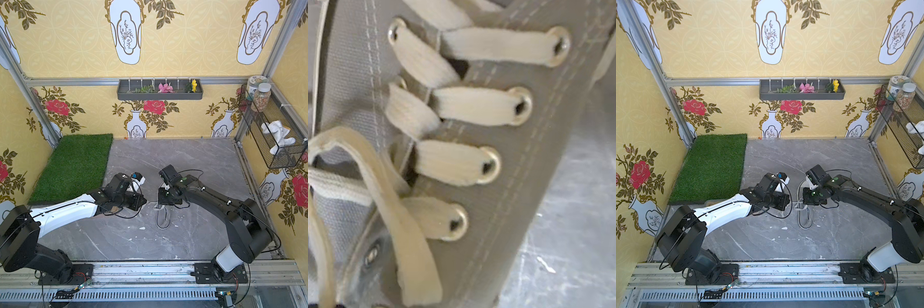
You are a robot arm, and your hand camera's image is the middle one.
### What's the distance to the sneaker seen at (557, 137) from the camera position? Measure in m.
0.122 meters.

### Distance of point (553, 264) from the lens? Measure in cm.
17.7 centimeters.

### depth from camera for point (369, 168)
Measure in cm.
10.5 centimeters.

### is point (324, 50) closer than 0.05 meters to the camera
No.

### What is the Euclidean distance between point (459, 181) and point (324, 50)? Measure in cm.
6.1 centimeters.

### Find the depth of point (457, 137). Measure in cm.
10.9 centimeters.

